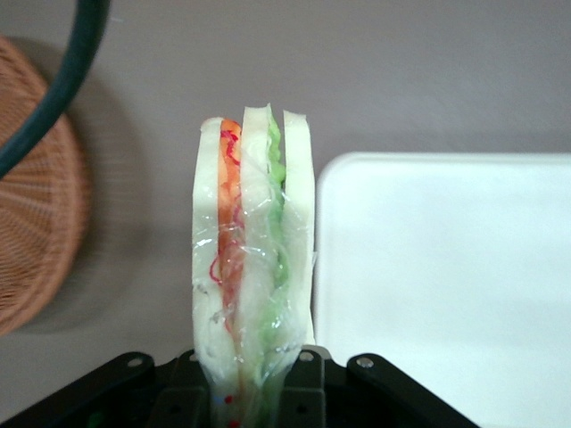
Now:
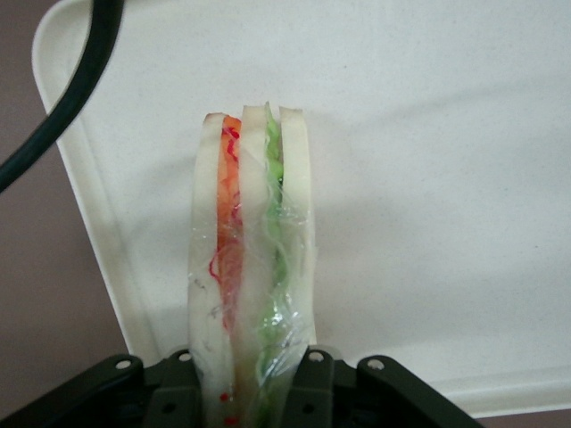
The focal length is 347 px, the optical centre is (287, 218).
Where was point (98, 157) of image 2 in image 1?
[335, 236]
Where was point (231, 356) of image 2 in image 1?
moved
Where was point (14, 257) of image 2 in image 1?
hidden
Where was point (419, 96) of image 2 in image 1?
[544, 252]
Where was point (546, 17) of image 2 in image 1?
out of view
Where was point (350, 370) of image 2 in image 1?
on the gripper
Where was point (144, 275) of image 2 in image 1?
[337, 314]
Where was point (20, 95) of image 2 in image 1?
hidden
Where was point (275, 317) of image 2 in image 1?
moved
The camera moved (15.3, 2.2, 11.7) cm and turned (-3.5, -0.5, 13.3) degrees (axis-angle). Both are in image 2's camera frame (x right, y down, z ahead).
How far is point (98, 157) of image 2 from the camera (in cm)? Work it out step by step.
Same point in image 1: (335, 236)
Lens distortion: small
Corrected for the turn = (335, 236) rotated by (3.5, 0.5, -13.3) degrees = (338, 203)
Disparity in x = 338 - 98 = 240 px
Pixels from centre = 338 - 287 = 51 px
Depth = (focal length * move right - pixels from centre * move ahead) / disparity = (347 * 15.3 - 51 * 11.7) / 240 = (5309.1 - 596.7) / 240 = 4712.4 / 240 = 19.6 cm
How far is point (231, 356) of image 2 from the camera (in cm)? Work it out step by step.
Same point in image 1: it moved, so can't triangulate
Depth ~ 10.2 cm
